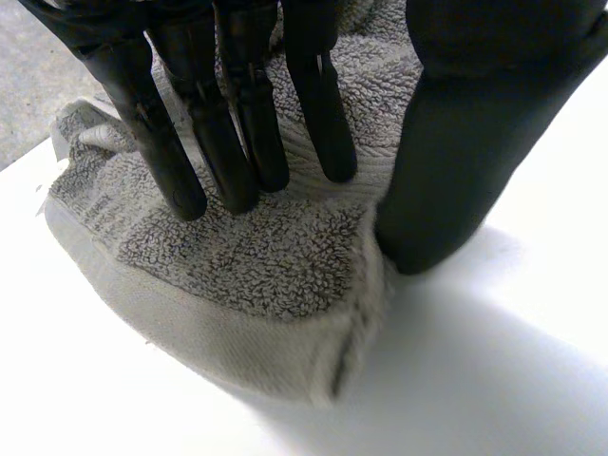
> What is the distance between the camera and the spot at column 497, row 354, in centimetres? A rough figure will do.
12 centimetres.
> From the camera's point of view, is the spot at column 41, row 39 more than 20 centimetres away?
Yes.
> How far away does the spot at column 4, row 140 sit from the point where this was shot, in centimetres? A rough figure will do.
55 centimetres.
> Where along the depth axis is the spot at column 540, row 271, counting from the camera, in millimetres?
133 millimetres.
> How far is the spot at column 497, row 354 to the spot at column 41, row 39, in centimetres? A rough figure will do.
69 centimetres.
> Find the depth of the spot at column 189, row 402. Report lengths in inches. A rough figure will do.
6 inches.
